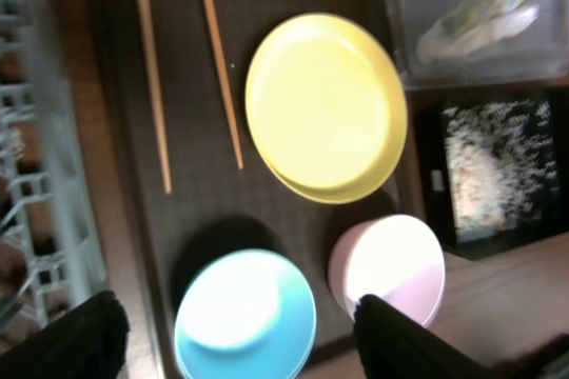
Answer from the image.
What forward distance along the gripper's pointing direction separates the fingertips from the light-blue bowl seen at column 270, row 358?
~0.134 m.
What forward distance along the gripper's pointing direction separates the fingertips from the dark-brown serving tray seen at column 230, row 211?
~0.203 m.
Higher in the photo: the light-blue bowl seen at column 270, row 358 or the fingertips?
The fingertips.
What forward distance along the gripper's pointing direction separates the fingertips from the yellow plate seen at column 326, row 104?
~0.282 m.
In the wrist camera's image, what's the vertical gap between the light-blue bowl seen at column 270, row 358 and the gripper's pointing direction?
Down 0.194 m.
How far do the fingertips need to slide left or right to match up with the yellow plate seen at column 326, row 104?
Right 0.089 m.
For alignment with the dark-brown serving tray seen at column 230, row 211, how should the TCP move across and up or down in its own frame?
Left 0.007 m / down 0.084 m.
